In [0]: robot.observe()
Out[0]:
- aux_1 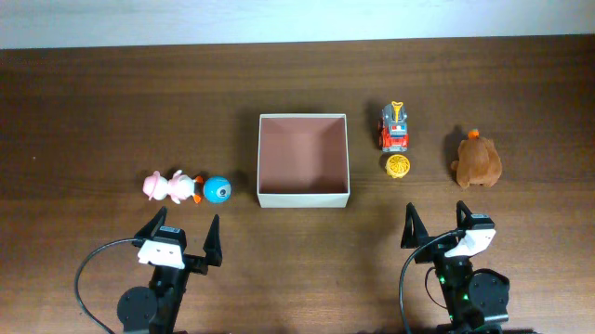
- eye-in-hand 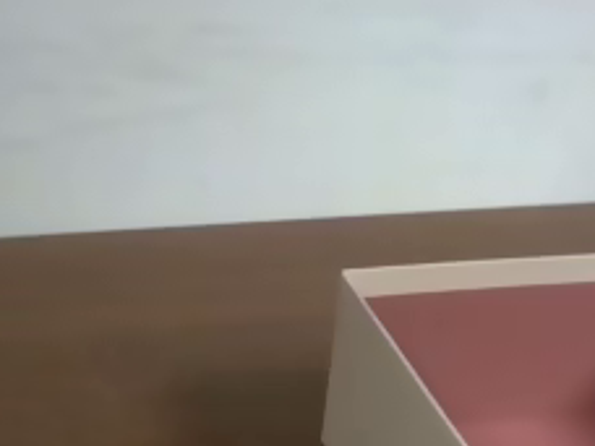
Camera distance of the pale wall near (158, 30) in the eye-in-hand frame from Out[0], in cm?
58 centimetres
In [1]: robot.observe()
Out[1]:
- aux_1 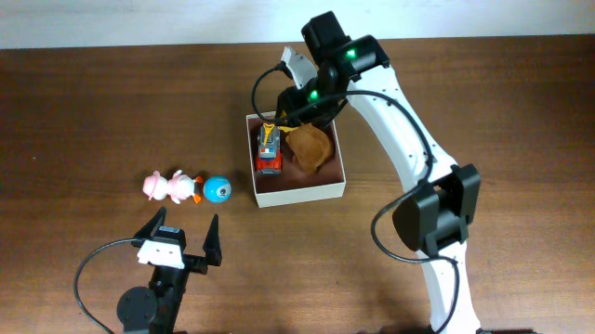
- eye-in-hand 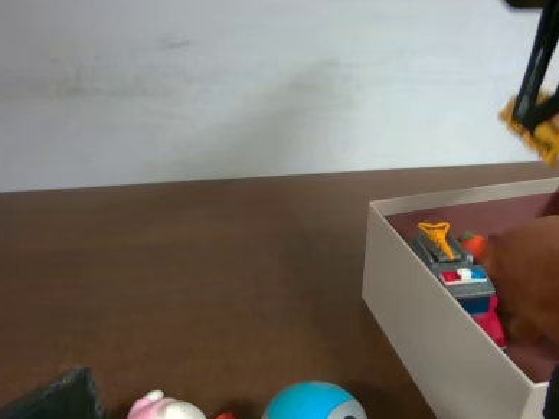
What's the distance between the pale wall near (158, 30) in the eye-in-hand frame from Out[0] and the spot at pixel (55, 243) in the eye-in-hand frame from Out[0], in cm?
16 centimetres
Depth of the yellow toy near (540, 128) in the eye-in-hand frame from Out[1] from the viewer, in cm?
28 centimetres
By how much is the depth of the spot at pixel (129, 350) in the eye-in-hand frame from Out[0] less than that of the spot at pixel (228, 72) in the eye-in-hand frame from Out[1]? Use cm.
10 centimetres
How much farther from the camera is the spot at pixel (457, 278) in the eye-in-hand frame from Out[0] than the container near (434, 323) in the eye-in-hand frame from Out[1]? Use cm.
12 centimetres
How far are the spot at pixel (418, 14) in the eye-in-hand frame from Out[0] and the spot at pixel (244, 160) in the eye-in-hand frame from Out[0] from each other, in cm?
16 centimetres
